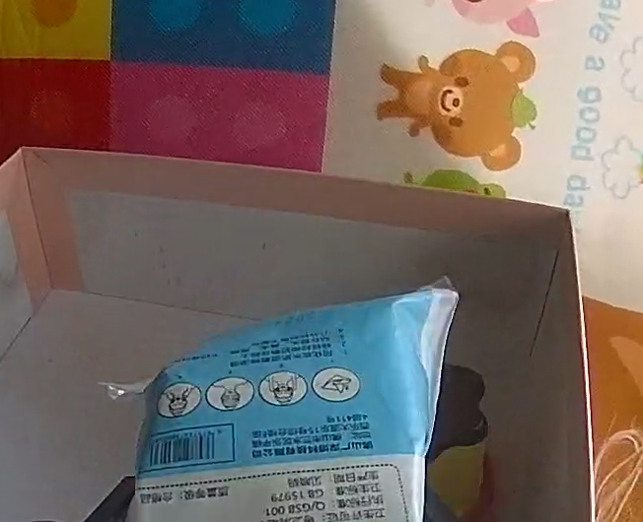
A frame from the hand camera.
1. Which is further off, pixel (341,90) or pixel (443,259)? Return JSON.
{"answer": "pixel (341,90)"}
2. Depth reading at pixel (20,128), in cm? Return JSON.
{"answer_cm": 32.9}
3. Figure out whether pixel (558,32) or pixel (278,355) is nearer the camera. Return JSON.
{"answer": "pixel (278,355)"}
4. Compute the depth of pixel (20,387) in camera coordinates. Use cm. Return JSON.
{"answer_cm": 24.6}
5. Where along the depth axis is pixel (220,31), counting from the camera, in cm? Return JSON.
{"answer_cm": 31.1}
